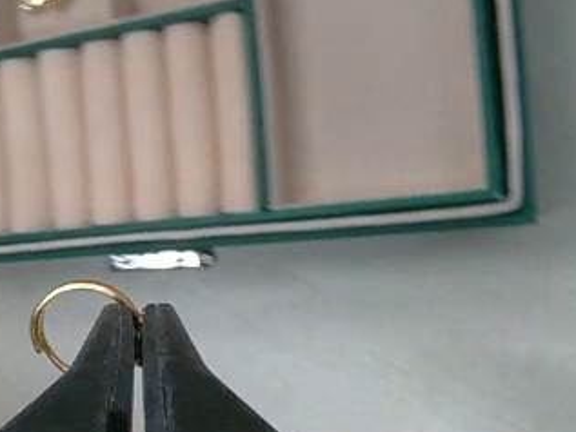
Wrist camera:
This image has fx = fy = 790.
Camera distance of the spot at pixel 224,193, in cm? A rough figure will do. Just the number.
25
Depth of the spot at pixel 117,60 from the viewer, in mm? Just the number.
260
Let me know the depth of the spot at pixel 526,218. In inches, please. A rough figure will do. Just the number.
9
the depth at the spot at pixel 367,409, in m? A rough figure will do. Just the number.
0.30
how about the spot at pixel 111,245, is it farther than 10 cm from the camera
yep
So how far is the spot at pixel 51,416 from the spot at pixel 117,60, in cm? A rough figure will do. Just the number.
19
